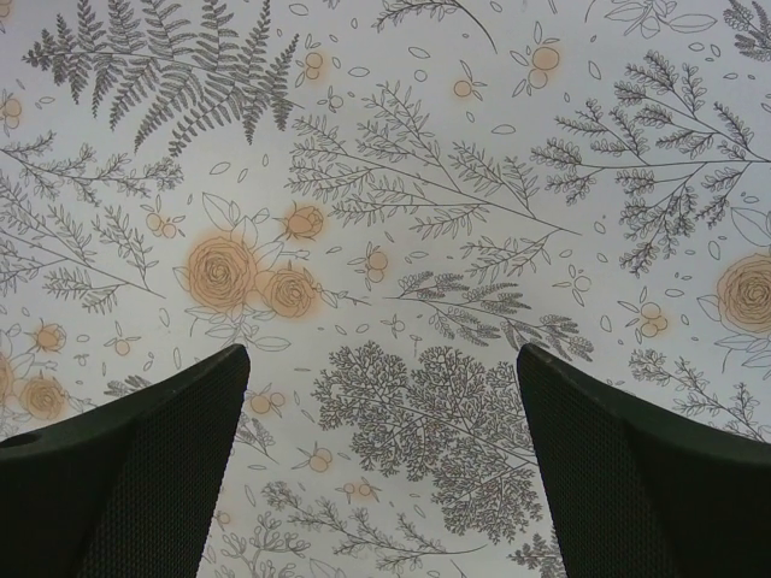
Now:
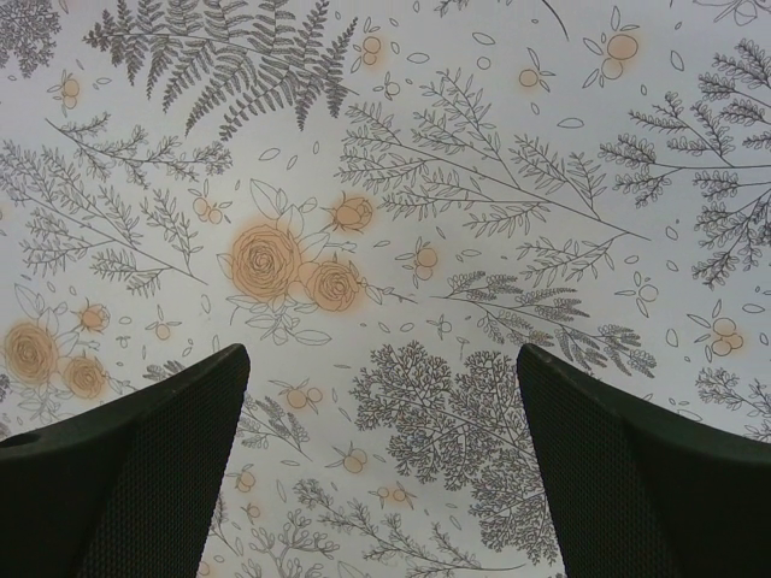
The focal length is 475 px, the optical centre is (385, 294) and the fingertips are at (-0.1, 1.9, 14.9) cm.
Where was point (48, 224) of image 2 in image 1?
out of view
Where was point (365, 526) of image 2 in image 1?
[334, 523]
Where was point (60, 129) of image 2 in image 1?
[3, 149]
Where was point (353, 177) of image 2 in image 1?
[303, 187]
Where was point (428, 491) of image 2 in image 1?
[391, 484]
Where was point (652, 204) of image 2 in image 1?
[581, 201]
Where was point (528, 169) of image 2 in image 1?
[467, 173]
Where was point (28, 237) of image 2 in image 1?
out of view
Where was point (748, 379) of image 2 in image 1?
[674, 357]
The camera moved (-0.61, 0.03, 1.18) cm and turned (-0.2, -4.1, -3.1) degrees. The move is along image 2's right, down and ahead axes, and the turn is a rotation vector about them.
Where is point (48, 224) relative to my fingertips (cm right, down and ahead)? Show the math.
Match in image 1: out of view, so can't triangulate
Depth ≈ 28.3 cm
Right of the camera ≈ -20.4 cm
Down from the camera ≈ -4.2 cm
From the fingertips = (right, down, depth) − fingertips = (-20.4, -4.2, 28.3) − (-0.1, 1.9, 14.9) = (-20.3, -6.1, 13.4) cm
Between the fingers? no
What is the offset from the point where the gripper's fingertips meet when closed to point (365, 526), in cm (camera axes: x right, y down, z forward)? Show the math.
Match in image 1: (334, 523)
Lens distortion: small
Without the rotation = (334, 523) rotated by (0.2, 4.1, 3.1) degrees = (356, 517)
Parallax in x = 356 − 365 = -9 px, too small to triangulate
Depth ≈ 26.4 cm
Right of the camera = (x − centre x) × depth / focal length = (365 − 385) × 26.4 / 475 = -1.1 cm
Down from the camera = (y − centre y) × depth / focal length = (526 − 294) × 26.4 / 475 = 12.9 cm
From the fingertips = (right, down, depth) − fingertips = (-1.1, 12.9, 26.4) − (-0.1, 1.9, 14.9) = (-1.0, 11.0, 11.5) cm
Between the fingers? no
